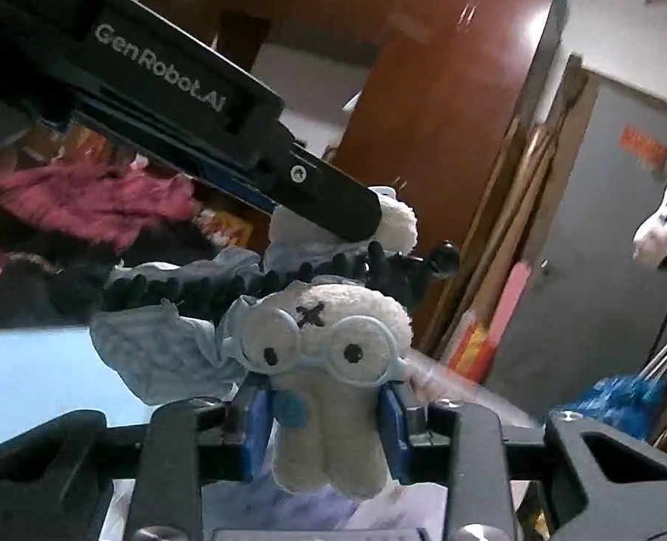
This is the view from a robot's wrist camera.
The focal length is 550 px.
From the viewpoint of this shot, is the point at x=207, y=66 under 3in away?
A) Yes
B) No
B
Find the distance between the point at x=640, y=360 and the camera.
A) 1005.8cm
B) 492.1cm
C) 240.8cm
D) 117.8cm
C
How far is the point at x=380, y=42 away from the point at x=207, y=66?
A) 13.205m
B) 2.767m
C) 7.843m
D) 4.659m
B
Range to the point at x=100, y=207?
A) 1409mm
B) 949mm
A
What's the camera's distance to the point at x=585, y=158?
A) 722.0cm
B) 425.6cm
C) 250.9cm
C
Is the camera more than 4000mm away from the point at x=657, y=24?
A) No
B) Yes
A
